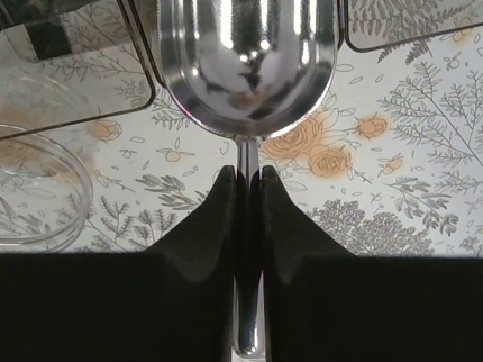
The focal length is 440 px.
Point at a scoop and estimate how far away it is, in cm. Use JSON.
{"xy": [248, 12], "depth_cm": 11.9}
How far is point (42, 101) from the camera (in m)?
0.245
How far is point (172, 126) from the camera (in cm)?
27.0
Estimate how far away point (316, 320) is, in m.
0.032
